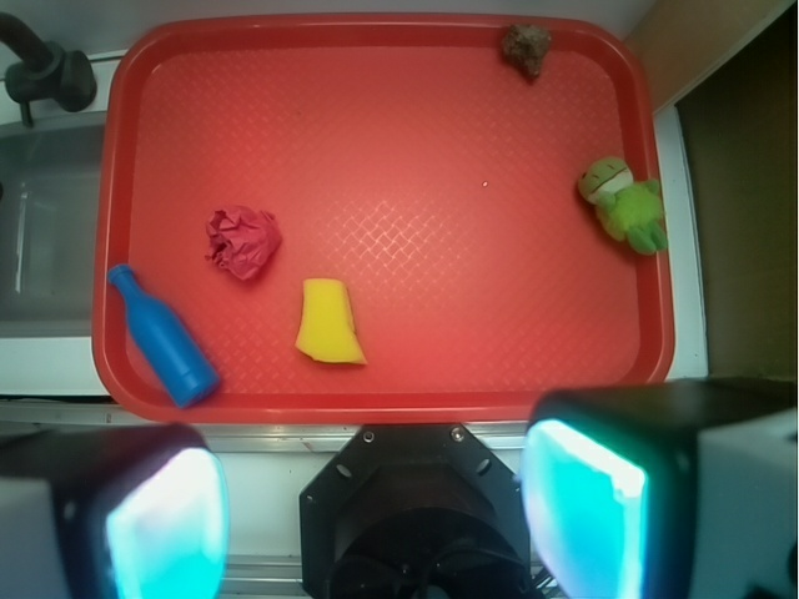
<question>At what distance from the camera does the orange-red tray appear?</question>
<answer>302 millimetres</answer>
<question>Need the blue bottle's length.</question>
<answer>108 millimetres</answer>
<question>Edge to edge, how wide is the brown stone?</question>
<answer>35 millimetres</answer>
<question>will need to grip the blue bottle, how wide is it</question>
<answer>31 millimetres</answer>
<question>camera to the green plush toy distance pls</question>
<answer>276 millimetres</answer>
<question>How much is the distance from the grey faucet seen at (44, 69) to the orange-red tray seen at (412, 150)?</question>
<answer>285 millimetres</answer>
<question>With the gripper opened to 30 millimetres, will the red paper fit between the fingers? Answer yes or no.</question>
<answer>no</answer>
